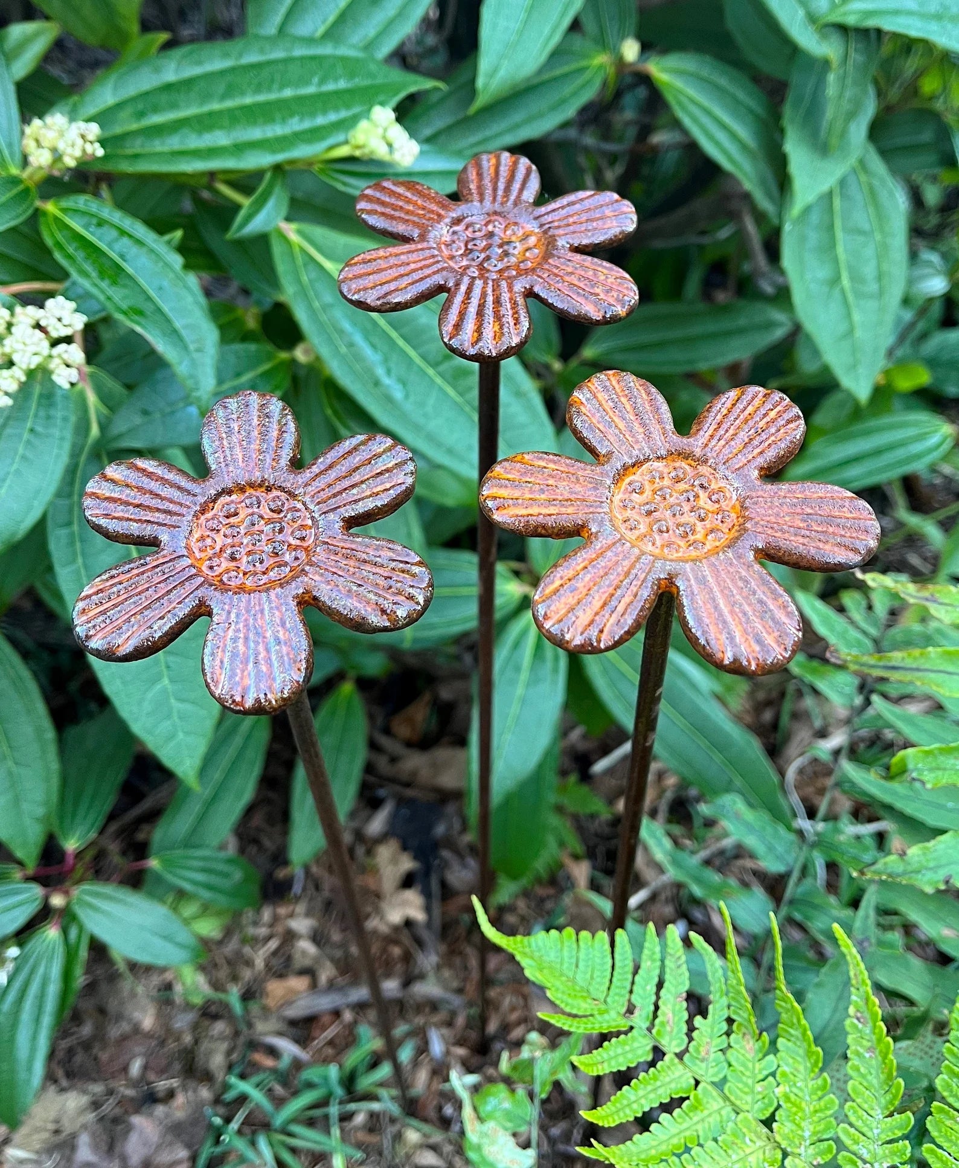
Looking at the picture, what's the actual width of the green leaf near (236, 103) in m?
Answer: 0.051 metres.
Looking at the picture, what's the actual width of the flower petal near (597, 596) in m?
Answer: 0.026 metres.
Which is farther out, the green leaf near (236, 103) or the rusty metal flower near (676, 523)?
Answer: The green leaf.
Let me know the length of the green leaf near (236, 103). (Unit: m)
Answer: 0.146 metres.
